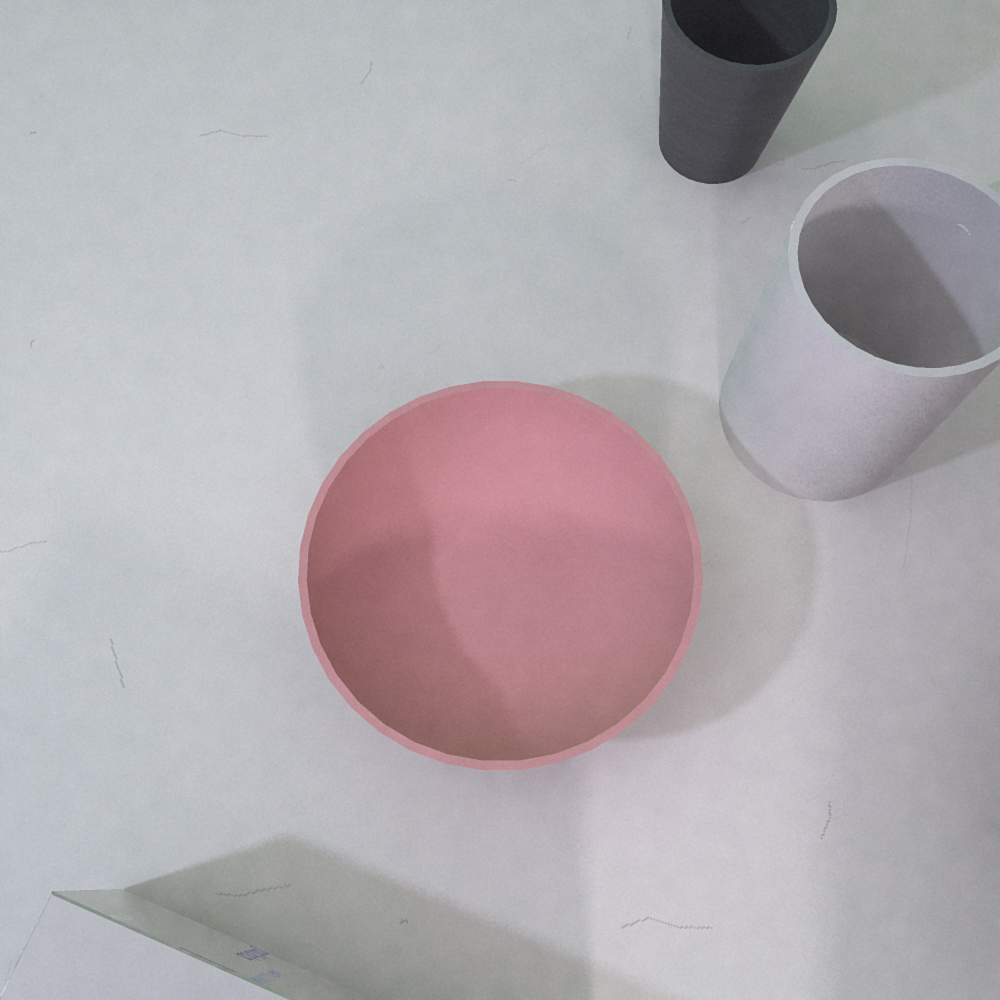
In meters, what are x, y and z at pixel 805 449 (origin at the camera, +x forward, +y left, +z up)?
(0.381, -0.110, 0.018)

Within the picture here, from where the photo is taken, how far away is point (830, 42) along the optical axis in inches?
19.54

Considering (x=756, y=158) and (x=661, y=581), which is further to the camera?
(x=756, y=158)

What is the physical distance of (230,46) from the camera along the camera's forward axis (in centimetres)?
49.6

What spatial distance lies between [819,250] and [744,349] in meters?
0.044

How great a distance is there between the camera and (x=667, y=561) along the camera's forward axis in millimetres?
382

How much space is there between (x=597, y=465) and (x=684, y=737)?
10.6cm

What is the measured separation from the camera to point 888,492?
0.420m

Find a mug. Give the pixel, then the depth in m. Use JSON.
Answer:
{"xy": [889, 298], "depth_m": 0.406}

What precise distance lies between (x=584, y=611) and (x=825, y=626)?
0.092 metres

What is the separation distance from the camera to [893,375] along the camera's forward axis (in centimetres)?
31.7

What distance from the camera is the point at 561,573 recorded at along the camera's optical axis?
0.405 metres

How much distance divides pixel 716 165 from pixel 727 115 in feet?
0.122

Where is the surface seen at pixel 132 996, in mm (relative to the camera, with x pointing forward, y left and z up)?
(302, 106, -143)

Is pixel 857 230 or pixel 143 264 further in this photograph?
pixel 143 264

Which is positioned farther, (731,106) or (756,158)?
(756,158)

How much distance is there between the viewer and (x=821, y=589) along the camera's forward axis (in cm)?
40.7

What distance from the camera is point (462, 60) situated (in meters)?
0.493
